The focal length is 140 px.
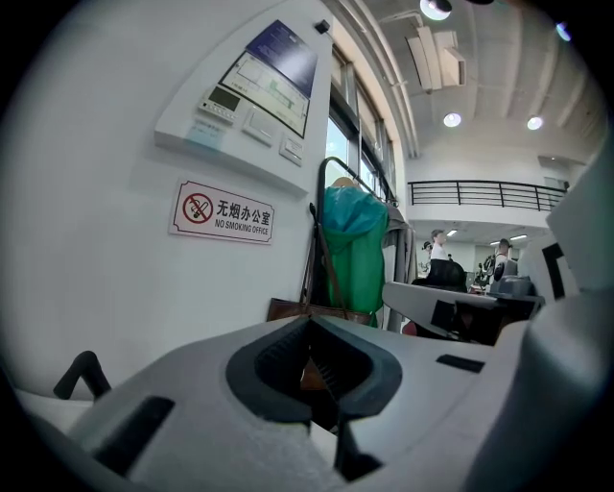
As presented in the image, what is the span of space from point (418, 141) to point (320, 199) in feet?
20.814

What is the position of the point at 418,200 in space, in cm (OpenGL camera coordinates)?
(389.9, 156.8, -421.6)

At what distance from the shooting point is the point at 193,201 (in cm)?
25.1

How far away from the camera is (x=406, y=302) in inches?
4.35

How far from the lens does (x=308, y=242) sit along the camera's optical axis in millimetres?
485

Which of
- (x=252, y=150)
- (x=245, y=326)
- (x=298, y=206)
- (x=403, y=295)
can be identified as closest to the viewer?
(x=403, y=295)

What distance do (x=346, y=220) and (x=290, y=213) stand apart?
0.223 meters

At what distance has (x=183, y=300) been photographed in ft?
0.795

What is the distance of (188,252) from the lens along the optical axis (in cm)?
25.2

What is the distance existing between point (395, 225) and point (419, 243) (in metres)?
5.321

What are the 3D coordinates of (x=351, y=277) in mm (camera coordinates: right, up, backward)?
(175, -126, -549)

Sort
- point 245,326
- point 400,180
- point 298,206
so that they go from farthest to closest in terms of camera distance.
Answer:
point 400,180 → point 298,206 → point 245,326

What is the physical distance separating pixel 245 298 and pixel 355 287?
39.1cm

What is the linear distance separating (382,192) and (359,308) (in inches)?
109.83

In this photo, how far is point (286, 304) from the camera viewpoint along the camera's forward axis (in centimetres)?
41.6

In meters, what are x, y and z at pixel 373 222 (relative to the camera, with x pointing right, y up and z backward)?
(0.260, 0.089, -0.534)

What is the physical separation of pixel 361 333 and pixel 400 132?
574.5 cm

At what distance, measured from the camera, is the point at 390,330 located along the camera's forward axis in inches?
17.67

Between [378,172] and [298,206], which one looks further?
[378,172]

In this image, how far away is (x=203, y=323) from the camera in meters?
0.271

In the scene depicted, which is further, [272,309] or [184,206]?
[272,309]

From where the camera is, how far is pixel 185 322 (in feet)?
0.792
